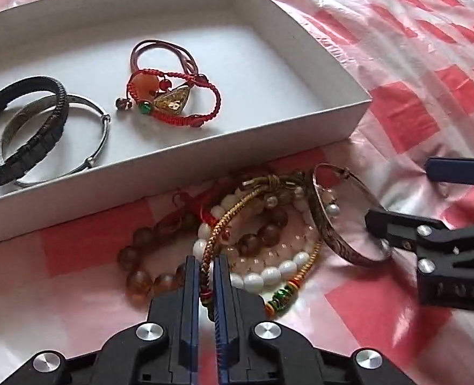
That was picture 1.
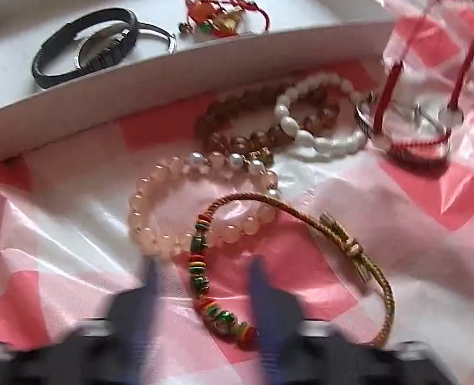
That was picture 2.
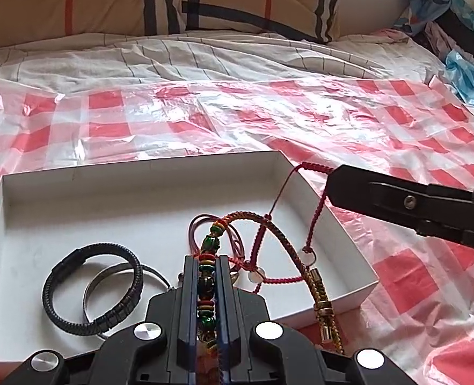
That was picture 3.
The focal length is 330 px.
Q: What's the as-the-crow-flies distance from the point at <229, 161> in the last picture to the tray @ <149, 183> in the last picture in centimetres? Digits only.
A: 8.6
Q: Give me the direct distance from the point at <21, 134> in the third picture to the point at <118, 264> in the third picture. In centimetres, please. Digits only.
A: 29.6
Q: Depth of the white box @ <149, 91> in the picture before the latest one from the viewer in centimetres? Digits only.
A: 16.2
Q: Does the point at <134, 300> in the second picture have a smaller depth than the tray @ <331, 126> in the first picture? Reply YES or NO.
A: YES
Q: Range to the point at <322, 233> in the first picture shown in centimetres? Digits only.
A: 16.6
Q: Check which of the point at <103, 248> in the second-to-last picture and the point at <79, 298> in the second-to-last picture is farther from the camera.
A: point at <103, 248> in the second-to-last picture
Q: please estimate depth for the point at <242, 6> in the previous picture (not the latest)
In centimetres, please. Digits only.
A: 20.8
